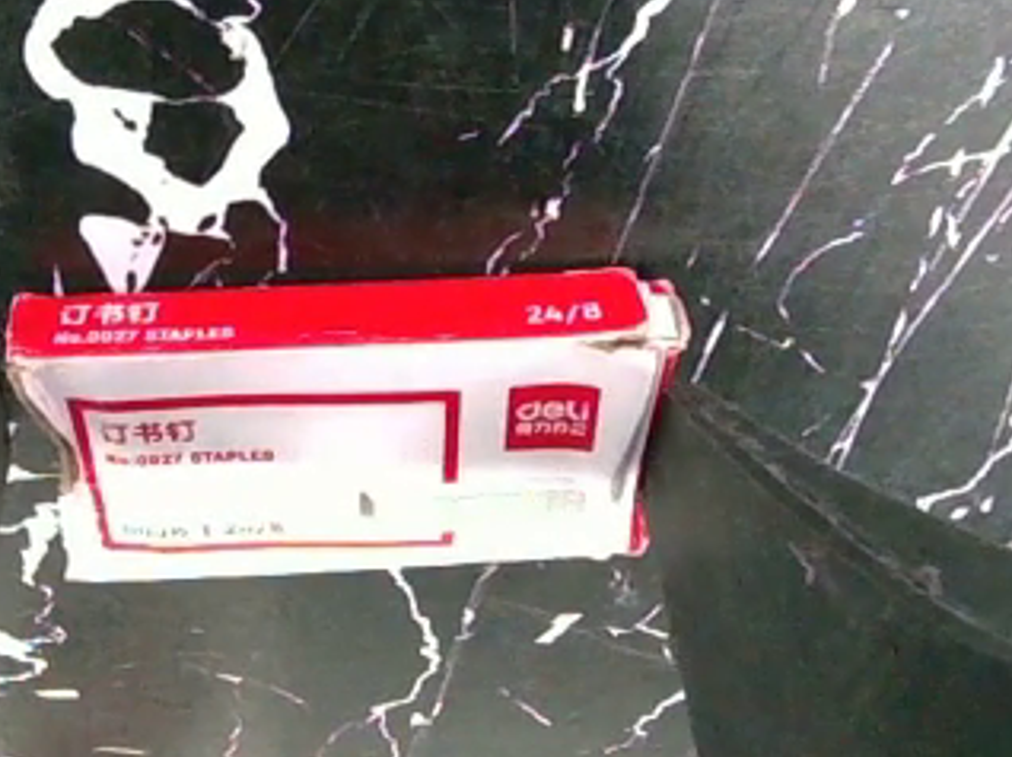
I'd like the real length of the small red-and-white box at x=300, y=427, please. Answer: 2.6 in.
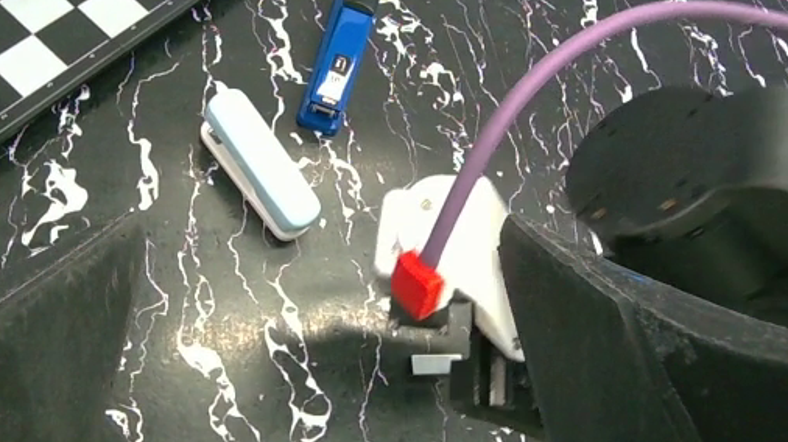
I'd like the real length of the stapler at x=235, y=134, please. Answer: 4.1 in.
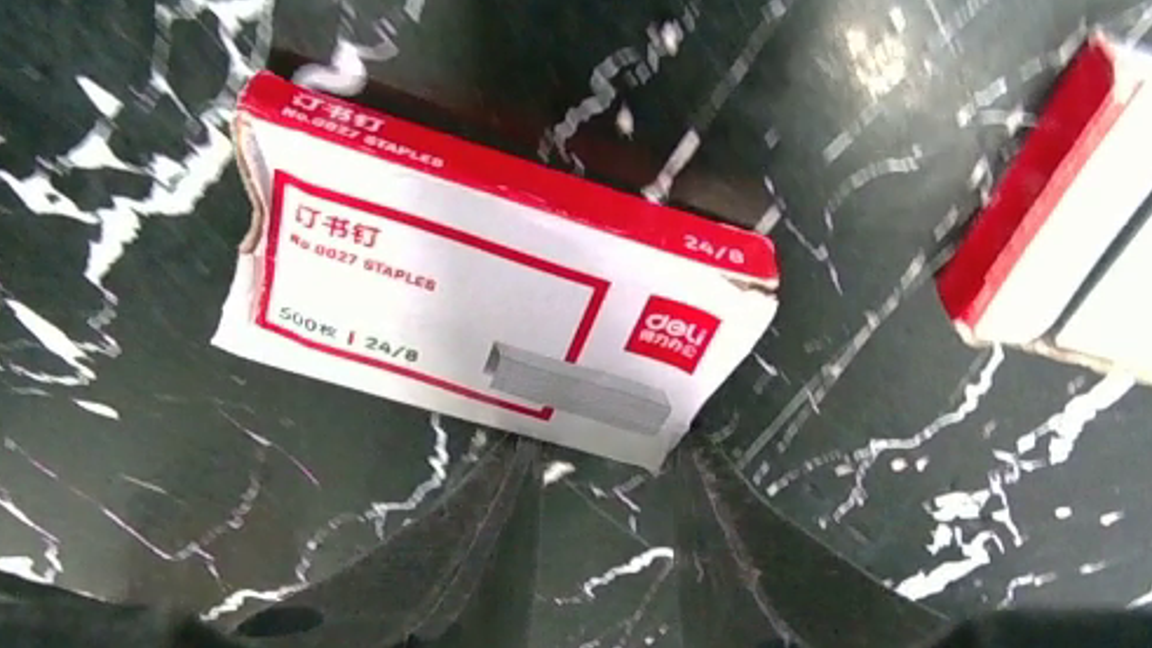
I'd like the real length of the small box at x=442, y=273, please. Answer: 2.5 in.
